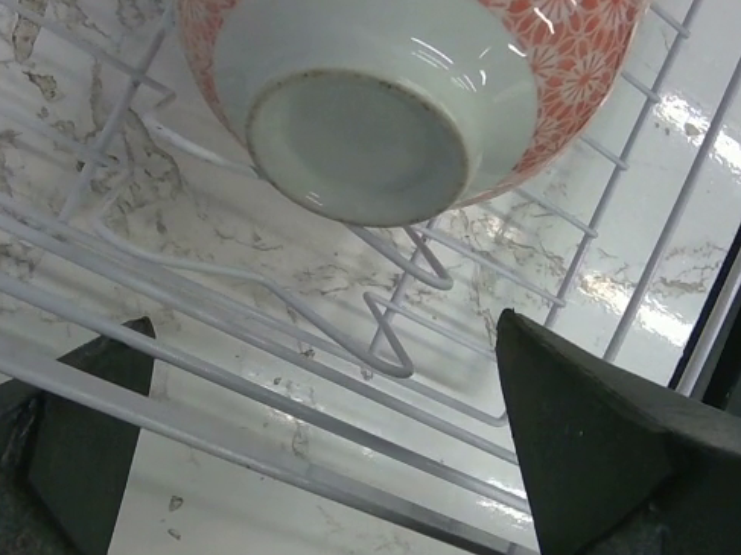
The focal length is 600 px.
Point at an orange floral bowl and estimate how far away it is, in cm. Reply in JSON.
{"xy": [403, 47], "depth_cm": 10.3}
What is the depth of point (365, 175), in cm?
12.5
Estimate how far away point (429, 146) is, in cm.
11.4
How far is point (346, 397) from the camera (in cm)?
22.9
